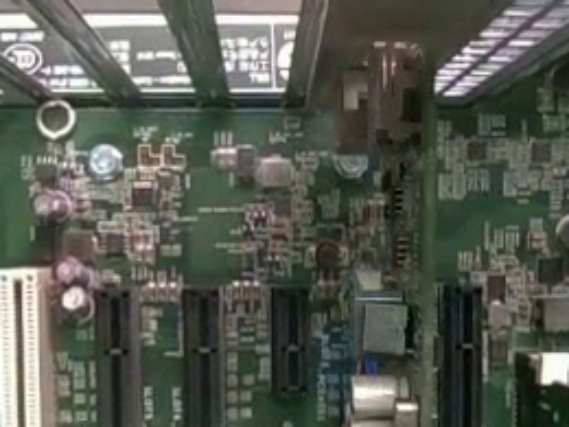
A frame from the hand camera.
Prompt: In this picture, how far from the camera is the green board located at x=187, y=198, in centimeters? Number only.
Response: 20.7

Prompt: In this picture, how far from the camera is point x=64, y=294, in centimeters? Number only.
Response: 20.1

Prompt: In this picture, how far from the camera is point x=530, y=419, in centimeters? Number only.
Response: 20.0

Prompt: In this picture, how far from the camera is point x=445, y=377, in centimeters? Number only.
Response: 20.2

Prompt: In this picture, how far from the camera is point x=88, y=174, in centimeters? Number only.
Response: 20.7

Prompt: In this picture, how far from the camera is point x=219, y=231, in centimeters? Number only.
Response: 20.7

